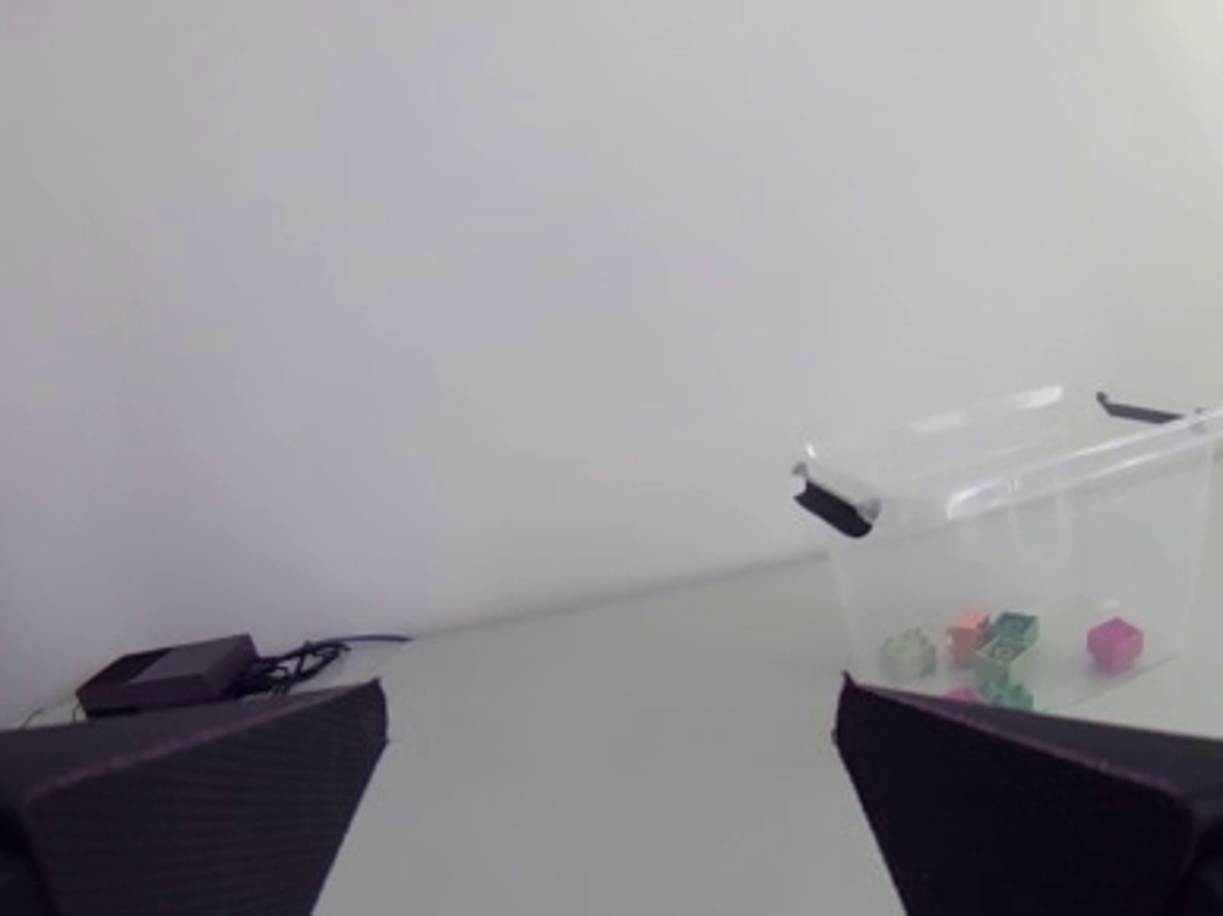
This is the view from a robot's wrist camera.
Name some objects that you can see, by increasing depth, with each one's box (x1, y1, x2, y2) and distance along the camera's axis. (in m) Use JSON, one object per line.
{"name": "pink dice", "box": [945, 610, 992, 670], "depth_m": 0.374}
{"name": "green dice", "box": [973, 638, 1027, 685], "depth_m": 0.381}
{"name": "pink dice", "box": [1087, 619, 1144, 673], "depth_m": 0.381}
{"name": "green dice", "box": [879, 629, 939, 685], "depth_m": 0.386}
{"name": "black power adapter", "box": [76, 635, 256, 717], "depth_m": 0.684}

